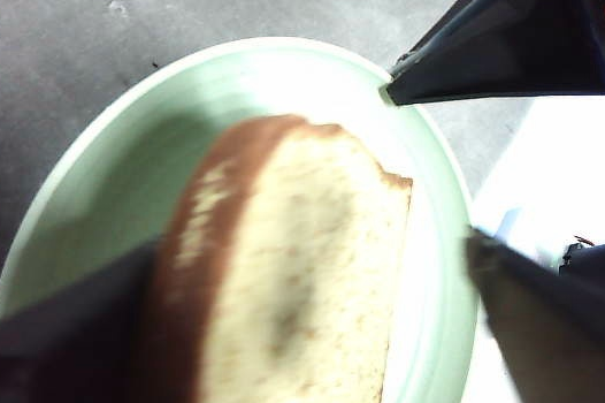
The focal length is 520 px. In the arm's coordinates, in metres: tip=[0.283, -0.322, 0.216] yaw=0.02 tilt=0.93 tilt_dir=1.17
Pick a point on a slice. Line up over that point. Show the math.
Slice: at (291, 299)
Where the gripper would land: (322, 244)
Gap right in the picture ≈ -0.016 m
Gap up in the picture ≈ -0.018 m
Picture right, in the arm's axes = (cos(yaw), sin(yaw)) = (cos(0.02), sin(0.02)) = (1.000, 0.020)
Picture up, in the arm's axes = (-sin(yaw), cos(yaw)) = (-0.020, 1.000)
Move = gap right × picture right + gap up × picture up = -0.016 × (1.000, 0.020) + (-0.018) × (-0.020, 1.000) = (-0.016, -0.018) m
Target = tip + move = (0.283, -0.322) + (-0.016, -0.018) = (0.267, -0.340) m
Length of the move = √((-0.016)² + (-0.018)²) = 0.024 m
Lined up before the move (within 0.02 m)? 0.024 ≥ 0.02, so no
